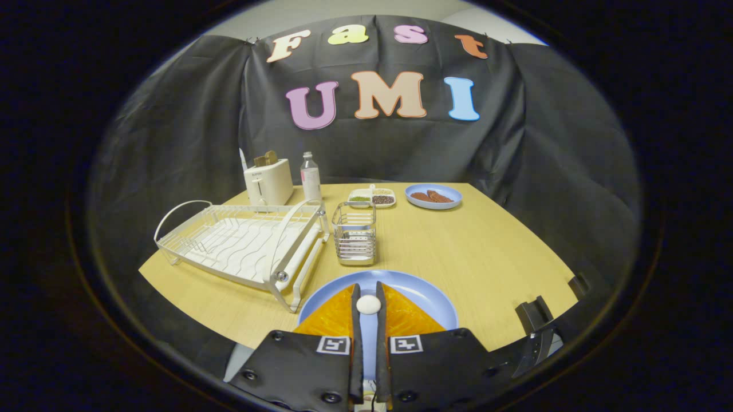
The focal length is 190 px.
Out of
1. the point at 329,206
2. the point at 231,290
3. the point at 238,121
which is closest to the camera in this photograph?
the point at 231,290

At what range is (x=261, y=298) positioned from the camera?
28.3cm

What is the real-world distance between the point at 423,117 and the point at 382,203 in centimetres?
56.2

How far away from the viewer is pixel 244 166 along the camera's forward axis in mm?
908

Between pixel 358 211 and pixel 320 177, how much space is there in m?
0.47

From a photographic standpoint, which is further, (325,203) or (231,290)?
(325,203)

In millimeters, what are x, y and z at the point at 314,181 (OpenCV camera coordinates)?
(-185, -124, 602)

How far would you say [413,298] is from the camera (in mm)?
273

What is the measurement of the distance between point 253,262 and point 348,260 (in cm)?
22.0

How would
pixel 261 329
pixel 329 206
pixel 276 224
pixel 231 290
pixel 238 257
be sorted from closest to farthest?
pixel 261 329 < pixel 231 290 < pixel 238 257 < pixel 276 224 < pixel 329 206

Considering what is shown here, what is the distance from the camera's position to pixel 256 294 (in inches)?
11.40

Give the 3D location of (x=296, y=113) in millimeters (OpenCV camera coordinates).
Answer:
(-369, -589, 776)

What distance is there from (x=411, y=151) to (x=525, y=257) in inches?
28.59

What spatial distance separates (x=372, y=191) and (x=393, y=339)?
64.8 centimetres

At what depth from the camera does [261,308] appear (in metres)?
0.26

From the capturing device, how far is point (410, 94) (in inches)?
27.91

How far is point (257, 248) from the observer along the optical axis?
0.39m

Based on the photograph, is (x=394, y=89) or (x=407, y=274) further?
(x=394, y=89)

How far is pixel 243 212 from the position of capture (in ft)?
1.94

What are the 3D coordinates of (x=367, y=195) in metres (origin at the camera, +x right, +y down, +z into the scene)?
(-0.006, -0.071, 0.666)

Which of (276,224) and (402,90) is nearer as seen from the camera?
(276,224)

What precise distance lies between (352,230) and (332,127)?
72.2 centimetres

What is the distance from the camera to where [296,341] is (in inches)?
2.37
